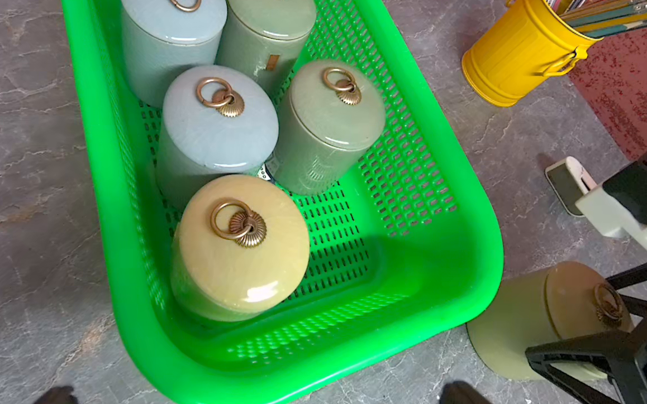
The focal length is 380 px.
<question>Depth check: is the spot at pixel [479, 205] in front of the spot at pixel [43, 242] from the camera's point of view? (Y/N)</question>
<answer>N.</answer>
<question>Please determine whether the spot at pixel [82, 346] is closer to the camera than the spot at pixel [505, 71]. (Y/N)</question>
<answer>Y.</answer>
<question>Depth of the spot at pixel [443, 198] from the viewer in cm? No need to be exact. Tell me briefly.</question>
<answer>32 cm from the camera.</answer>
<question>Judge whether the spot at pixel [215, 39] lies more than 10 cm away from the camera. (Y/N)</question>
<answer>Y.</answer>
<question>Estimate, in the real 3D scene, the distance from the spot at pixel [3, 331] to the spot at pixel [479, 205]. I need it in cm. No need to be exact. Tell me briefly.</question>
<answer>Just about 34 cm.</answer>
